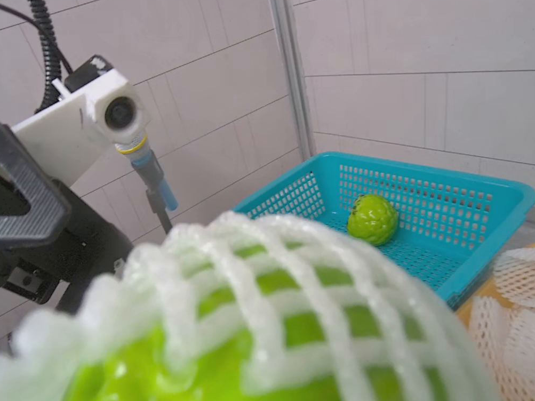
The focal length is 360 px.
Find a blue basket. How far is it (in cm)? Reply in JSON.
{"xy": [461, 212], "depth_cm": 49.7}
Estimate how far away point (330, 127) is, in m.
0.824
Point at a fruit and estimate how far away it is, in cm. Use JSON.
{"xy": [372, 223], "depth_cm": 54.1}
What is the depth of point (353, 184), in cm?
63.8
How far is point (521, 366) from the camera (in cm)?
32.4
